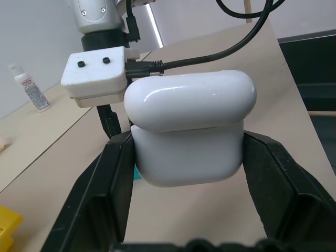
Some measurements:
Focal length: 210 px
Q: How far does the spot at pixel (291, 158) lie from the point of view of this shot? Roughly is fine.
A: About 7 centimetres
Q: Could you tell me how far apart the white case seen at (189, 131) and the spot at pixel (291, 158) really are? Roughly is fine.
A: About 4 centimetres
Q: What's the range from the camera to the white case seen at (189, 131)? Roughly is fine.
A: About 8 centimetres
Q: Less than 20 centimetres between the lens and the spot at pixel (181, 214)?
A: Yes
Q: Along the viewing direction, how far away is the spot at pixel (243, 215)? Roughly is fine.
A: About 14 centimetres
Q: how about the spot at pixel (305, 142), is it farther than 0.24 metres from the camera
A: No
